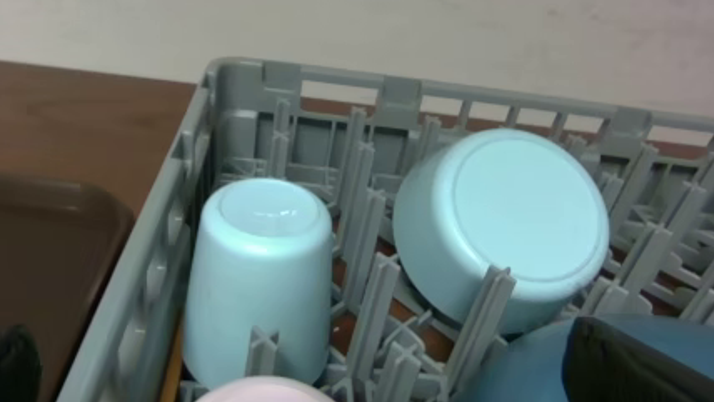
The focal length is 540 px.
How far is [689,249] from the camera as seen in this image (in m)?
0.46

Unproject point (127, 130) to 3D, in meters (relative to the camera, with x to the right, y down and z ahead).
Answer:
(-0.213, -0.065, 0.476)

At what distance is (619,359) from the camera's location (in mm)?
88

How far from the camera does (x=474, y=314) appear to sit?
0.27 metres

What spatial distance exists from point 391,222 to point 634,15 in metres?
0.41

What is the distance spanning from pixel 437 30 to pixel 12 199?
0.44 meters

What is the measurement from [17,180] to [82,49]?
0.829ft

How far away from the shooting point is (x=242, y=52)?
1.884 feet

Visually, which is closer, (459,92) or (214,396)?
(214,396)

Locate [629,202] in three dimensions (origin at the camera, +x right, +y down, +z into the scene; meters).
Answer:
(0.222, 0.000, 0.477)

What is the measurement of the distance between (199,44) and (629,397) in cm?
56.1

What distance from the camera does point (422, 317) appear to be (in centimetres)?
32.8

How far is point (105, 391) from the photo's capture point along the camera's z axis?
178 millimetres

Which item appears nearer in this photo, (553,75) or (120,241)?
(120,241)

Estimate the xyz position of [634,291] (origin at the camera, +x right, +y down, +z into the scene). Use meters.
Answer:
(0.159, 0.051, 0.338)

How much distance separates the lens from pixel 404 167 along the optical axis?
1.486 ft

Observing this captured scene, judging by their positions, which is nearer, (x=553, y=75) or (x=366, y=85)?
(x=366, y=85)

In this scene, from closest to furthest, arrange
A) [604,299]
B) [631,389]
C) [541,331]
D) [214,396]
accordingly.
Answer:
[631,389] < [214,396] < [541,331] < [604,299]

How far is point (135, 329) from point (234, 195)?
0.226 feet

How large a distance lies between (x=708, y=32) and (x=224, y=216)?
23.95 inches

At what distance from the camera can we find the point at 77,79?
545 mm

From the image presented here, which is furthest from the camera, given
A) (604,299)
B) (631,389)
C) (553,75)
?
(553,75)

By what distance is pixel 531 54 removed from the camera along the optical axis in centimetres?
60.8
